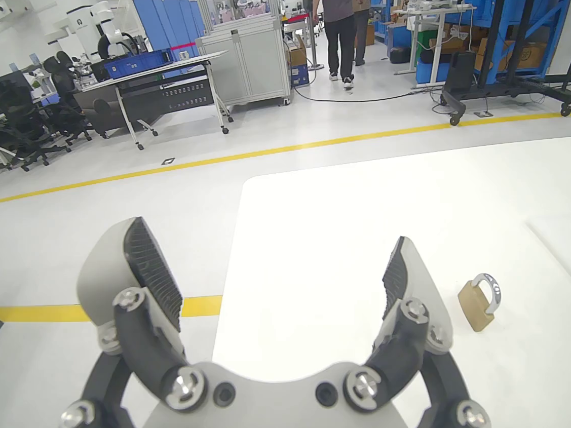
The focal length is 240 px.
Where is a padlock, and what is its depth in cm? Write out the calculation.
Position in the image: (479, 303)
Edge pixels: (468, 281), (493, 318)
Apparent size = √((493 - 468)² + (318 - 281)²) = 45 px
Real size ≈ 4.2 cm
Distance from the camera = focal length × real size / apparent size = 240 × 4.2 / 45 = 22.4 cm
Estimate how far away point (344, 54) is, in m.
2.984
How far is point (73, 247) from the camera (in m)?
1.717
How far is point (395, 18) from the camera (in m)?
4.301
